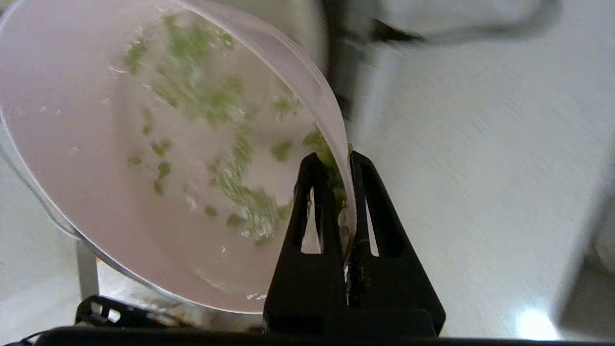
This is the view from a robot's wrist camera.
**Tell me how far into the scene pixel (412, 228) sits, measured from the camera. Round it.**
The camera is separated from pixel (412, 228) by 39cm.

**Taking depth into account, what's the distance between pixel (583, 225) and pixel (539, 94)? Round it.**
The segment joining pixel (583, 225) and pixel (539, 94) has a length of 15cm.

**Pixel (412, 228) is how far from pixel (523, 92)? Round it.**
The distance from pixel (523, 92) to pixel (412, 228) is 19cm.

